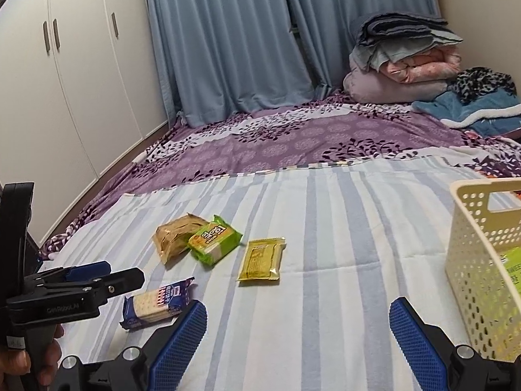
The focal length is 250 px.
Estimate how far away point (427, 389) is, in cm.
6.8
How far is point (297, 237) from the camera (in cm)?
35.5
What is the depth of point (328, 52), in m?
1.208
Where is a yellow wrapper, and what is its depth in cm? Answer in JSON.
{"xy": [261, 262], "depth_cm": 31.0}
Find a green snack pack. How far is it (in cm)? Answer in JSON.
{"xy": [217, 238], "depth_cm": 34.7}
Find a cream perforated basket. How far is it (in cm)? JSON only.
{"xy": [499, 339], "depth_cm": 12.8}
